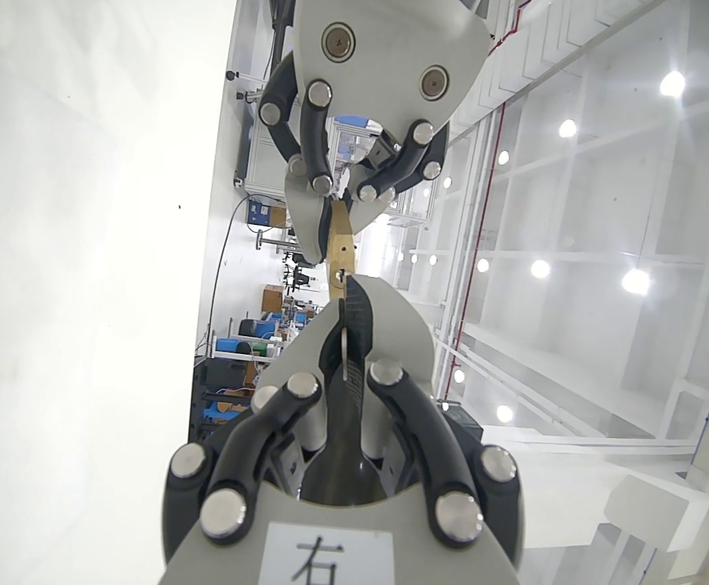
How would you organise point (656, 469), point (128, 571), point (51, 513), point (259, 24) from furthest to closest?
point (656, 469)
point (259, 24)
point (128, 571)
point (51, 513)

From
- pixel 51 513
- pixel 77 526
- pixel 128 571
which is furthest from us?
pixel 128 571

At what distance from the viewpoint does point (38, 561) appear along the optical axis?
166 mm

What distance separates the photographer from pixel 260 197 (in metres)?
3.573

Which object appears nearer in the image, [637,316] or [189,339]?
[189,339]

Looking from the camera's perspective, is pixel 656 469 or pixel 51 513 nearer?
pixel 51 513

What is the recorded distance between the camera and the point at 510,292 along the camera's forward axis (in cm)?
658.0

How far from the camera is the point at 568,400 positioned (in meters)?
5.096

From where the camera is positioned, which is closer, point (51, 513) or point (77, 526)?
point (51, 513)

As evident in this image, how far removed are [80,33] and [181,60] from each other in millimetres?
137

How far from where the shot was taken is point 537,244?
642.6 centimetres

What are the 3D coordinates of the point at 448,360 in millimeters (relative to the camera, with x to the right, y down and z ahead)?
(2187, 1570, 7469)

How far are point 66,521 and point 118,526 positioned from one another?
9.9 cm

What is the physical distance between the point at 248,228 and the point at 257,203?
12.38 inches

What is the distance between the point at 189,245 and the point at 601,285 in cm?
624.0

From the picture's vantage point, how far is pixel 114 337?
0.237 meters

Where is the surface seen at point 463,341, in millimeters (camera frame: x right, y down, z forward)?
(2549, 1145, 7531)

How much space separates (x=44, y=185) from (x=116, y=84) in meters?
0.093

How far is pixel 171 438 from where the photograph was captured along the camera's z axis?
1.271 feet

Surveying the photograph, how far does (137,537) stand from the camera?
31.1 centimetres

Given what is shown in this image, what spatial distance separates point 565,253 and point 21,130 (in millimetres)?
6773

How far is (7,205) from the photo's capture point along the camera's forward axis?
13.2 cm

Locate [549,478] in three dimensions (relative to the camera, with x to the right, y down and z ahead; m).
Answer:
(1.946, 1.853, 3.151)
